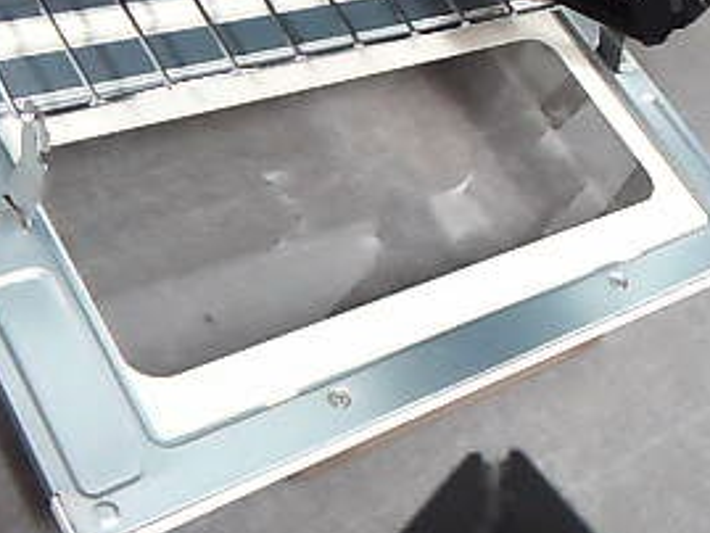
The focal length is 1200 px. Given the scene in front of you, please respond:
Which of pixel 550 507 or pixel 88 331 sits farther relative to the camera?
pixel 88 331

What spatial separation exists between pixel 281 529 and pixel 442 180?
16.6 cm

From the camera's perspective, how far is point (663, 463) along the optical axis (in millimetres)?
444

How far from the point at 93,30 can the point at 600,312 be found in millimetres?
199

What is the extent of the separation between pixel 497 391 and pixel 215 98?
14.6cm

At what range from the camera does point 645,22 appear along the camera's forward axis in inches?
15.83

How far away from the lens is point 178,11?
436 mm

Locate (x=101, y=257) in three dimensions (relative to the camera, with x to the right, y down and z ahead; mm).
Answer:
(-85, -4, 421)

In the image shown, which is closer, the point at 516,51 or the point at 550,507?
the point at 550,507

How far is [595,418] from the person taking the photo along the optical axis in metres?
0.45

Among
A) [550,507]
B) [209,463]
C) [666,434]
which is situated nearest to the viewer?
[550,507]

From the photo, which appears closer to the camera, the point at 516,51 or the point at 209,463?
the point at 209,463

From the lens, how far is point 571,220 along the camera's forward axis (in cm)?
49.8

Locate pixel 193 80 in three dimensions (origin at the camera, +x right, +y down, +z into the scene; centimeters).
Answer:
(-5.6, -6.6, 42.8)

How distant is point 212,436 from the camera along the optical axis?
1.146 feet

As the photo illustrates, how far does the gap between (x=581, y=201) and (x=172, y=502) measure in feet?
0.80

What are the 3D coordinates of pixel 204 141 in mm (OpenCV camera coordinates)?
(-57, -48, 462)

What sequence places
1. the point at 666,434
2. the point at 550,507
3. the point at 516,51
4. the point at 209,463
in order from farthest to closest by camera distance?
the point at 516,51 > the point at 666,434 > the point at 209,463 > the point at 550,507

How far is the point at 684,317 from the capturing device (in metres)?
0.49

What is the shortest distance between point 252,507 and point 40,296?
9.3 centimetres

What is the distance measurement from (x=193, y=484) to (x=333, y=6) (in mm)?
208

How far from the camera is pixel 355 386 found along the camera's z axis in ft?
1.22

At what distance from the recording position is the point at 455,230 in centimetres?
47.5
